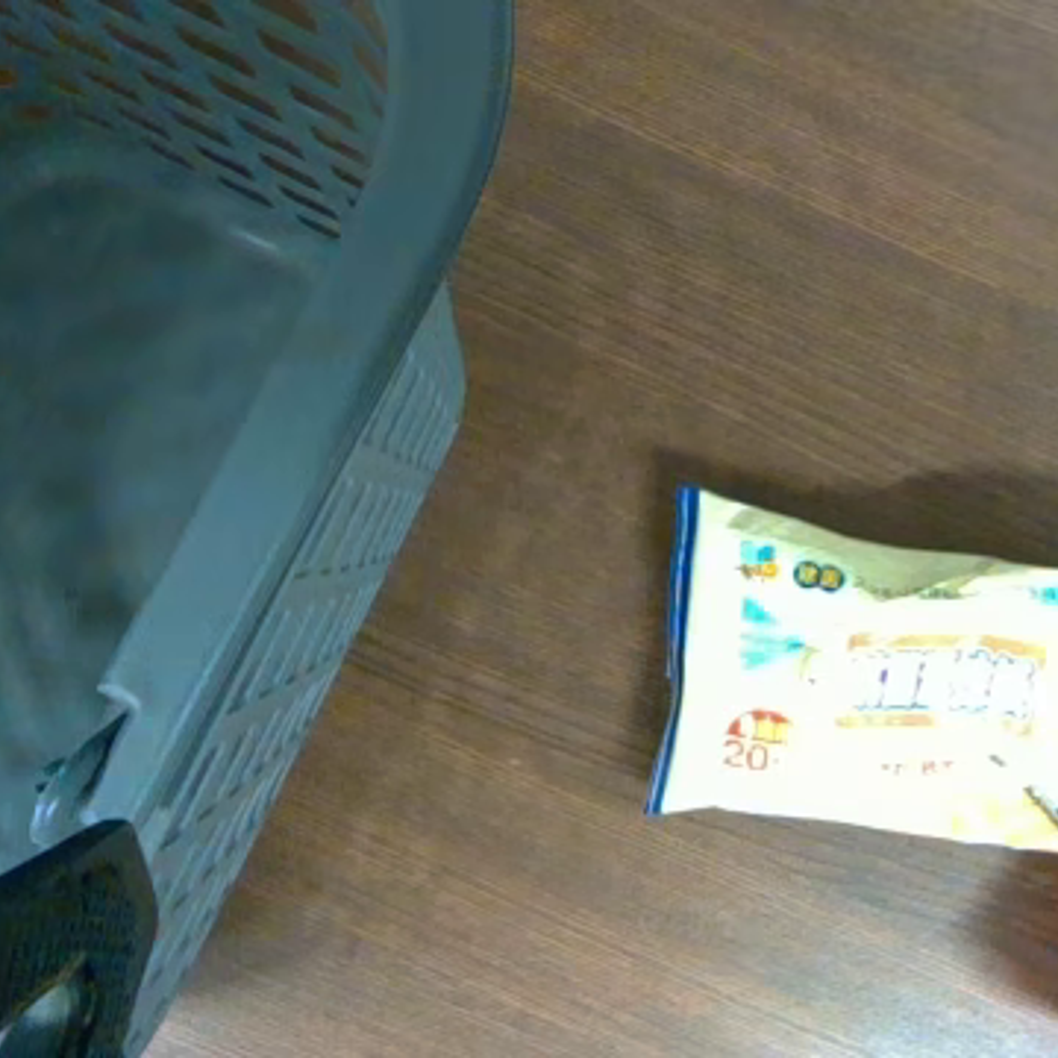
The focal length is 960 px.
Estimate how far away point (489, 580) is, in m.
0.423
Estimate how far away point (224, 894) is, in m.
0.388
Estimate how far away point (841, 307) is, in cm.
42.8
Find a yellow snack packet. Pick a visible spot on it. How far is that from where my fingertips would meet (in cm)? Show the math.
Where the fingertips would meet: pixel (615, 869), depth ≈ 9.5 cm
Yellow snack packet: pixel (933, 692), depth ≈ 38.3 cm
Ahead = object depth - fingertip depth = 38.3 - 9.5 = 28.8 cm
Right of the fingertips ≈ 12.5 cm
Down from the fingertips ≈ 3.1 cm
Total distance = √(ahead² + right² + down²) = √(28.8² + 12.5² + 3.1²) = 31.5 cm
